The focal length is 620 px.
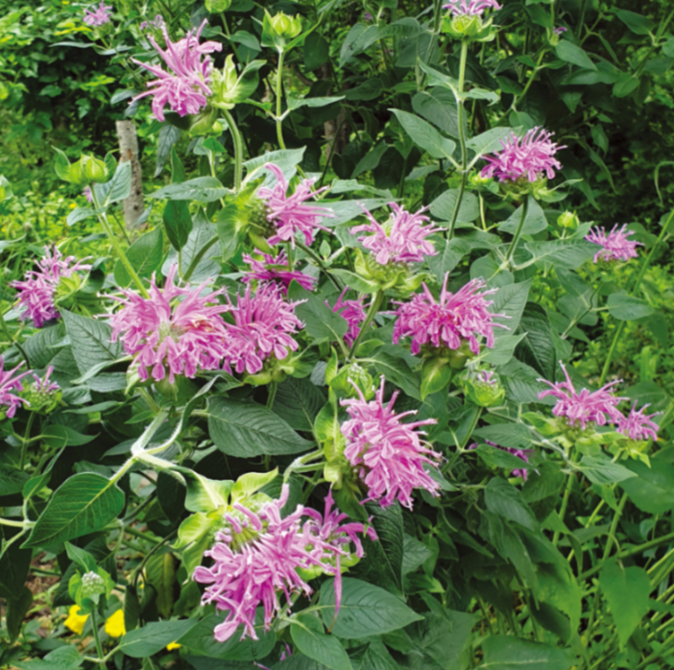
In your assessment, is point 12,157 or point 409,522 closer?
point 409,522

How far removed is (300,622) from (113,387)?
22cm

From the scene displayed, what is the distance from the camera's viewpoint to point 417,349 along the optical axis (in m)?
0.49

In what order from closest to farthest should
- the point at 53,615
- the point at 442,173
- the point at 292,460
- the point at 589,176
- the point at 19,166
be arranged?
the point at 292,460
the point at 442,173
the point at 53,615
the point at 589,176
the point at 19,166

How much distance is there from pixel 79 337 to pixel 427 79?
64 cm

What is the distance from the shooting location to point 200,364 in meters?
0.40

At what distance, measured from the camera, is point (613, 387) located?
126 cm

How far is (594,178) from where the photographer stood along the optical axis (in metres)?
2.59

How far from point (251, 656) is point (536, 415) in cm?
38

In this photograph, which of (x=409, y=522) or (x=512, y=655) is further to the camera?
(x=512, y=655)

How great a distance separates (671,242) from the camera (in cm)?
233

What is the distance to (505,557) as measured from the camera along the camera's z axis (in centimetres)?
68

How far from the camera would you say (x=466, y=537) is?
0.73 m

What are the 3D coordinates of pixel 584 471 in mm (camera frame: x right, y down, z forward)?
(250, 138, 631)

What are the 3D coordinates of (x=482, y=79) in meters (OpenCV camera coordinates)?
(0.23, -0.41, 0.99)

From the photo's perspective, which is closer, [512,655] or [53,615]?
[512,655]

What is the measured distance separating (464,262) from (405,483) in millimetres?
780

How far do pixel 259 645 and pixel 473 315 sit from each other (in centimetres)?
28

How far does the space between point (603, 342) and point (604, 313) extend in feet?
2.39

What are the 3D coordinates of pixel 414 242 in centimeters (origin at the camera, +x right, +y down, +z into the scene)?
(6, -7, 47)

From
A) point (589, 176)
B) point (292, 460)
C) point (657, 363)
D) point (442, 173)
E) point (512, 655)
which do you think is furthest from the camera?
point (589, 176)

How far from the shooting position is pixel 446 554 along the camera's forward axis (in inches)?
28.2

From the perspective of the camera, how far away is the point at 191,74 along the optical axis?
45 cm
